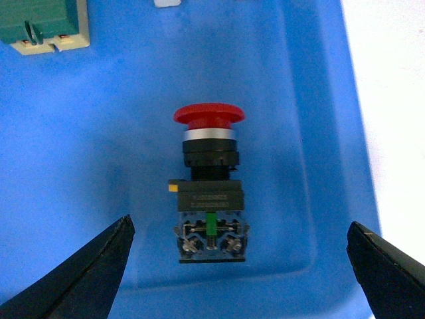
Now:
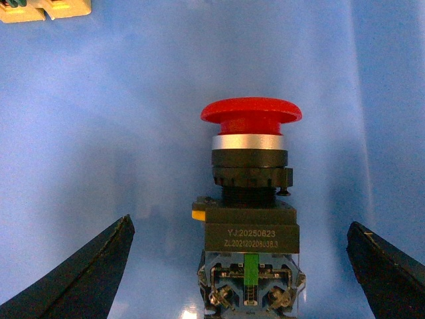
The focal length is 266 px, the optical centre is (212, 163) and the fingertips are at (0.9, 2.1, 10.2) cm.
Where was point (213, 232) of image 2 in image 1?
[183, 198]
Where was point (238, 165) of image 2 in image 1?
[199, 150]
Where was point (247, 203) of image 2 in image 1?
[207, 177]
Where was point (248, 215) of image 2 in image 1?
[207, 185]
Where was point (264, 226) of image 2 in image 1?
[219, 192]
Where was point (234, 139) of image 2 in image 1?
[196, 133]
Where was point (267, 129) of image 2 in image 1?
[220, 124]
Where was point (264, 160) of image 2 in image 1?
[217, 146]
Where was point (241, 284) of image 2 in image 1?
[205, 235]
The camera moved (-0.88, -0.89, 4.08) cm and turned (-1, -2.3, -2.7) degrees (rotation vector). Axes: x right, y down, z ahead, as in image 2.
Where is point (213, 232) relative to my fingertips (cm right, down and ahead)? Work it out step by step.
Same point in image 1: (183, 198)
Lens distortion: small
With the camera's turn undone = (183, 198) rotated by (1, 2.3, 2.7) degrees = (192, 192)
Shift in y = 192 - 232 = -40 px
Pixels from centre = 192 - 163 = 29 px
Depth = (focal length * move down - pixels from centre * move ahead) / shift = (266 * (-0.89) - 29 * 4.08) / (-40) = (-236.74 - 118.32) / (-40) = -355.06 / (-40) = 8.9 cm
Right of the camera = (x - centre x) * depth / focal length = (213 - 212) * 8.9 / 266 = 0.0 cm
Down from the camera = (y - centre y) * depth / focal length = (232 - 163) * 8.9 / 266 = 2.3 cm
Offset = (right, down, depth) - fingertips = (0.0, 2.3, 8.9) - (0.9, 2.1, 10.2) = (-0.9, 0.2, -1.3) cm
Between the fingers? yes
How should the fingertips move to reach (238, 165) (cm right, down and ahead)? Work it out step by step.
Same point in image 1: (199, 150)
Lens distortion: small
With the camera's turn undone = (199, 150) rotated by (1, 2.3, 2.7) degrees = (210, 145)
Shift in x = 210 - 238 = -28 px
Pixels from centre = 210 - 212 = -2 px
Depth = (focal length * move right - pixels from centre * move ahead) / shift = (266 * (-0.88) - (-2) * 4.08) / (-28) = (-234.08 - (-8.16)) / (-28) = -225.92 / (-28) = 8.1 cm
Right of the camera = (x - centre x) * depth / focal length = (238 - 212) * 8.1 / 266 = 0.8 cm
Down from the camera = (y - centre y) * depth / focal length = (165 - 163) * 8.1 / 266 = 0.1 cm
Offset = (right, down, depth) - fingertips = (0.8, 0.1, 8.1) - (0.9, 2.1, 10.2) = (-0.1, -2.0, -2.1) cm
Between the fingers? no
